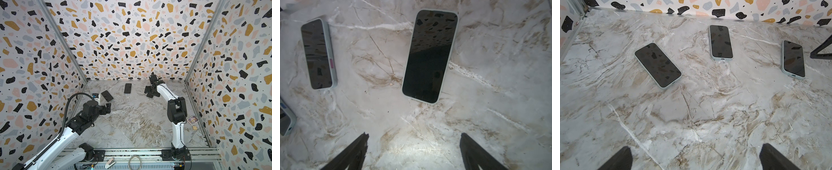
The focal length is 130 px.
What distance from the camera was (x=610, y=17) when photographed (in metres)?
0.461

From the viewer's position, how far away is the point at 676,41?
443 millimetres

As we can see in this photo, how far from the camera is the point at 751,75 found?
1.356 ft

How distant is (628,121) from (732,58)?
1.125ft

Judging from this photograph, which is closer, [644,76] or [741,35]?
[644,76]

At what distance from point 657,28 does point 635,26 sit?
2.99 inches

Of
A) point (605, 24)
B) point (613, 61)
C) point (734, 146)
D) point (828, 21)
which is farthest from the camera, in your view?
point (828, 21)

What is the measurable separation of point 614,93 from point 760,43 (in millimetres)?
501

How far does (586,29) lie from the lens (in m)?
0.422

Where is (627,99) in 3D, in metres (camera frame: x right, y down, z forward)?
(-0.172, 0.033, 0.333)

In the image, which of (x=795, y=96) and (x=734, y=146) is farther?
(x=795, y=96)

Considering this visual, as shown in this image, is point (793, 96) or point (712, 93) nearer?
point (712, 93)

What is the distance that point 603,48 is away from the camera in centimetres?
39.5

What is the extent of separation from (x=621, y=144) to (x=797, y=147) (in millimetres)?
408

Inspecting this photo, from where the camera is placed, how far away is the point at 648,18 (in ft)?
1.574

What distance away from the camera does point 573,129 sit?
29.0 centimetres

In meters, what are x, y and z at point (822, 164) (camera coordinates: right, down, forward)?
(0.297, 0.172, 0.318)

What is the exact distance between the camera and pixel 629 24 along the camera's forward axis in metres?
0.456

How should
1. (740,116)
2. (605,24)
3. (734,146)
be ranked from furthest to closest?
(605,24), (740,116), (734,146)

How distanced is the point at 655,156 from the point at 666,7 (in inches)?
19.19

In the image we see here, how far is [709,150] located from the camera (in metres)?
0.303

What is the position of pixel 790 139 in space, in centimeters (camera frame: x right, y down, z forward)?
(23.6, 12.7, 33.5)

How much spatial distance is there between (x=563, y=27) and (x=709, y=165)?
0.600 meters
